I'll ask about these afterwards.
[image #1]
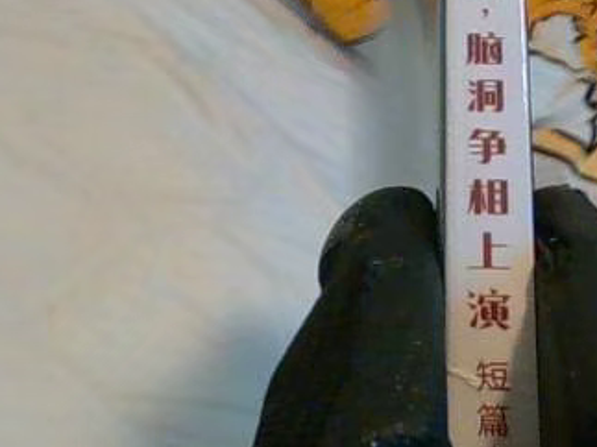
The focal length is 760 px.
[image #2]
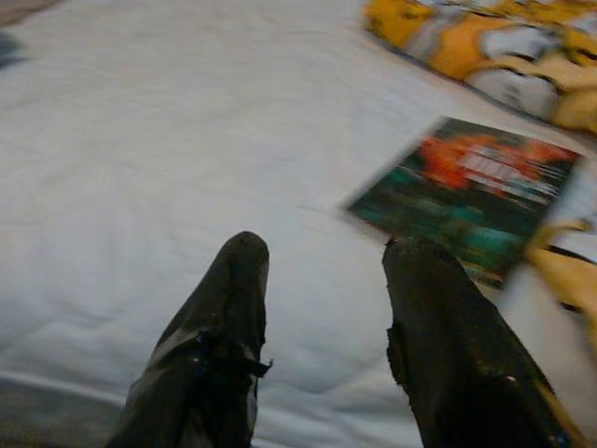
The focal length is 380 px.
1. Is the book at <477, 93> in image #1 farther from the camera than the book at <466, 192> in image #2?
no
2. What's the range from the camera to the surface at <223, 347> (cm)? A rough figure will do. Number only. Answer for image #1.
37
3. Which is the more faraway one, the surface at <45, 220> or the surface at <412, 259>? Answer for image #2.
surface at <45, 220>
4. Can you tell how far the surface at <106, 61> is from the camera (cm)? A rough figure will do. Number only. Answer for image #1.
48
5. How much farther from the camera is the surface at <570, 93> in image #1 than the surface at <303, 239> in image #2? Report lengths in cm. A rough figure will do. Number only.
24
